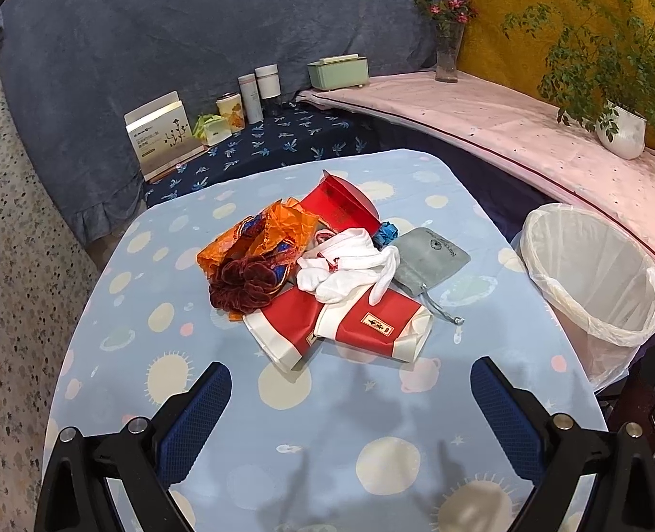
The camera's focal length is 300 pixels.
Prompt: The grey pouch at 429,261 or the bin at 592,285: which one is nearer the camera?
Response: The grey pouch.

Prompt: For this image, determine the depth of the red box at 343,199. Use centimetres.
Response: 34.0 cm.

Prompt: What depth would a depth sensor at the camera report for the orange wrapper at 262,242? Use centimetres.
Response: 34.0 cm.

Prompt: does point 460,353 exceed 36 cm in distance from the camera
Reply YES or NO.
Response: NO.

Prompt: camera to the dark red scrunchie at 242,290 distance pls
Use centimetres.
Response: 29.2 cm.

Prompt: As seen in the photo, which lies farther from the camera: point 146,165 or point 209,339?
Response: Point 146,165.

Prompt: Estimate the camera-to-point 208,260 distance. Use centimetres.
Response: 30.9 cm.

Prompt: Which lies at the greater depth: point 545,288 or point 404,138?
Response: Point 404,138.

